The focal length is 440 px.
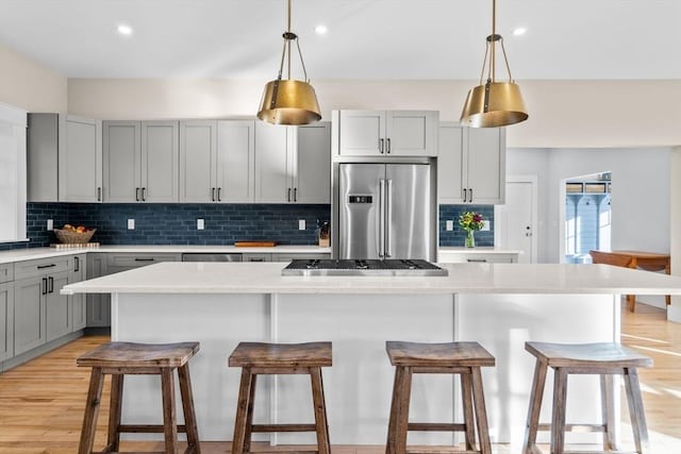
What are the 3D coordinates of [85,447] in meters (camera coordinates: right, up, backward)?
(-1.05, -0.91, -1.81)

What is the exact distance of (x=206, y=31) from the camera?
370 cm

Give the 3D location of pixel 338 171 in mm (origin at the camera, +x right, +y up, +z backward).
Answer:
(-15, 537, -4254)

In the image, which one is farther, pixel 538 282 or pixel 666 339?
pixel 666 339

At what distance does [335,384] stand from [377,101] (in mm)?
3445

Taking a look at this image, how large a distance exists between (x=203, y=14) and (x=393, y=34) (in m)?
1.55

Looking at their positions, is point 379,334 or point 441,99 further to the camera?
point 441,99

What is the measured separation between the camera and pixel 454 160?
4.60m

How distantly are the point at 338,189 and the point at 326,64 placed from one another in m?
1.29

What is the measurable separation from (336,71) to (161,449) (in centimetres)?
376

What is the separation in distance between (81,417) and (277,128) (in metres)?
3.05

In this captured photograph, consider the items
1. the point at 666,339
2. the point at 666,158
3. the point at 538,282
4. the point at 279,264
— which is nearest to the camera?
the point at 538,282

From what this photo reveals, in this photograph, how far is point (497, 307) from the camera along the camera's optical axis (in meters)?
2.25

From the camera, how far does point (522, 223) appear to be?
8203 millimetres

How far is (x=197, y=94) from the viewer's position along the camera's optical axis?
4.85 metres

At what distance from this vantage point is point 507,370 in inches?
89.3

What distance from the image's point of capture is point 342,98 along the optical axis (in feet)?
15.9

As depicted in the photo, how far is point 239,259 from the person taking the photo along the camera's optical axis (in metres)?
4.34

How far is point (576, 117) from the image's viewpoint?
4.87 meters

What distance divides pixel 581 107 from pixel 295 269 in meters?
4.19

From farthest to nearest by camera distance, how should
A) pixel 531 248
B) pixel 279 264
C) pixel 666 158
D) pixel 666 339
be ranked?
1. pixel 531 248
2. pixel 666 158
3. pixel 666 339
4. pixel 279 264

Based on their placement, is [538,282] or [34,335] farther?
[34,335]

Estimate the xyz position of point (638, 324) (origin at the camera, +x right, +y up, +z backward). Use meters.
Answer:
(3.41, -1.12, -5.00)
